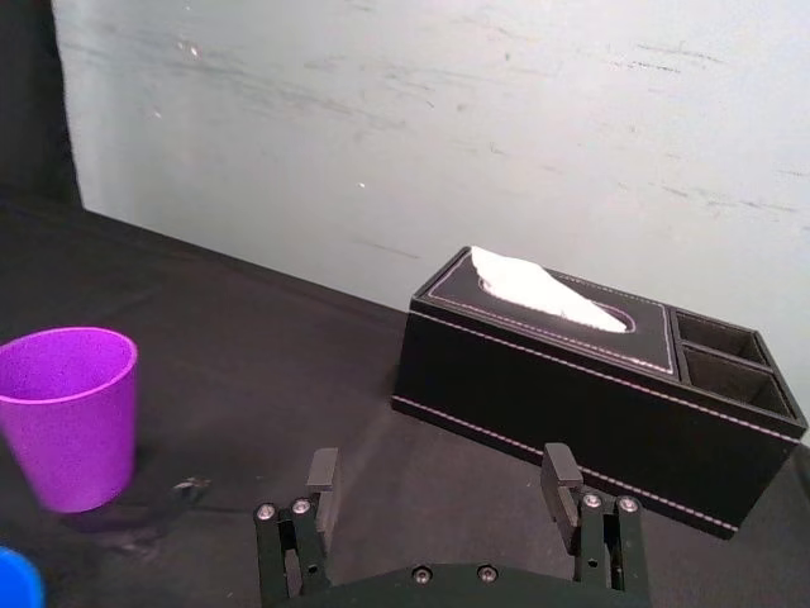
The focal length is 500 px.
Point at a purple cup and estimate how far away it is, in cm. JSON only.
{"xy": [66, 376], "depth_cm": 27.1}
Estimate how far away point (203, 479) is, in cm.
28.9
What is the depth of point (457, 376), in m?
0.34
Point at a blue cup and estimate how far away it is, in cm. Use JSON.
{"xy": [27, 576], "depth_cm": 15.2}
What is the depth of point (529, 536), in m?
0.29
